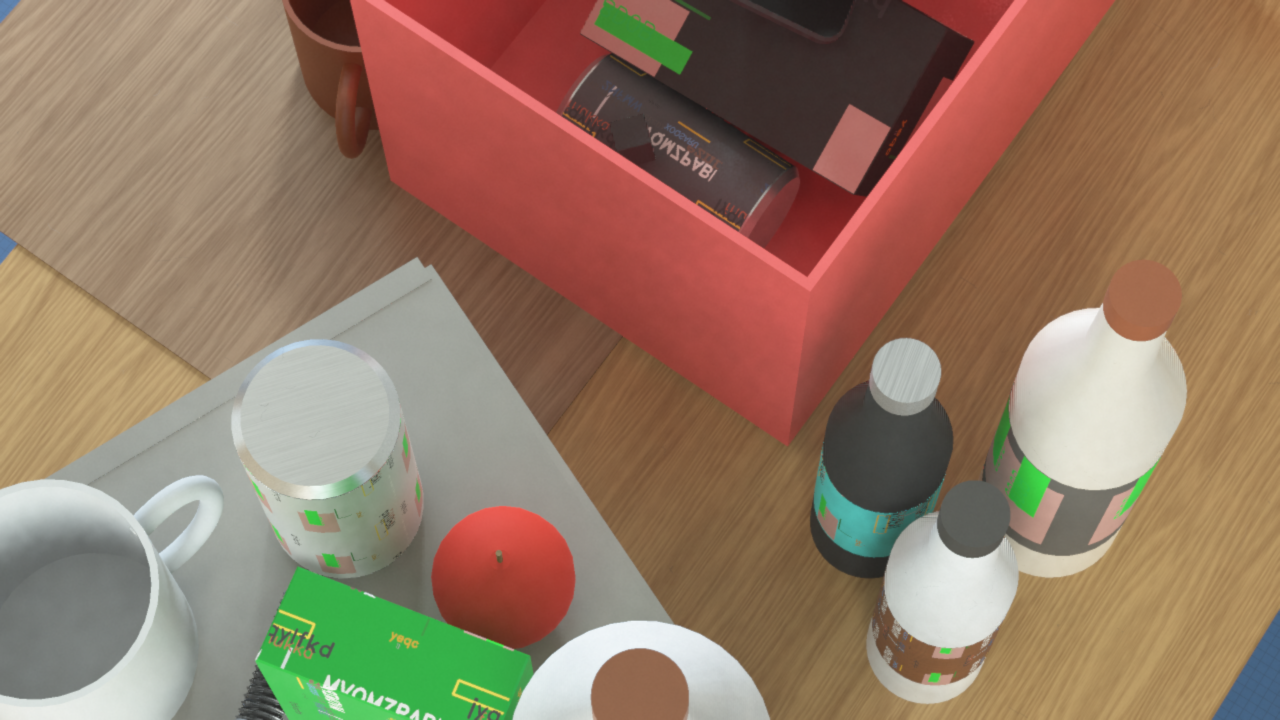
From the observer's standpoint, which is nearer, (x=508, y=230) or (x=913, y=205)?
(x=913, y=205)

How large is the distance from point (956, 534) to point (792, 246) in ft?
1.065

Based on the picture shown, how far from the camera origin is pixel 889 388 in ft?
3.899

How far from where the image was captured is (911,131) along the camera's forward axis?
1.410 meters

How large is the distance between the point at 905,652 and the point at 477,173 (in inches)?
12.61

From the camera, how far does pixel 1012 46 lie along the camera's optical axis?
130.1 cm

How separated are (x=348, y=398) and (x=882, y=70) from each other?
42.2 cm

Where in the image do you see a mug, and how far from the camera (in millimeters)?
(96,602), 1157 millimeters

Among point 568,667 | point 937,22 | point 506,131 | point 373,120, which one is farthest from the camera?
point 373,120

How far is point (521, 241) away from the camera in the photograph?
141.7 centimetres

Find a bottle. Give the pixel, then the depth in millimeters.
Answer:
(944,596), 1224 millimeters

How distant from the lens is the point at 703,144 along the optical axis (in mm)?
1405

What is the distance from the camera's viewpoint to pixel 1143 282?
1.130 metres

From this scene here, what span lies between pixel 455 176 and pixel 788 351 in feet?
0.697

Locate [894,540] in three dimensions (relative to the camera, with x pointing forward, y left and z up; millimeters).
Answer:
(1336, -125, -88)

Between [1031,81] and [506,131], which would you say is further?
[1031,81]

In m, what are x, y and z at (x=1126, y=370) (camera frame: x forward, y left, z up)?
(1.171, -0.209, -0.004)

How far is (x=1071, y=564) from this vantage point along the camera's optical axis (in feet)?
4.521

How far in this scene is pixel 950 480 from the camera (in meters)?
1.416
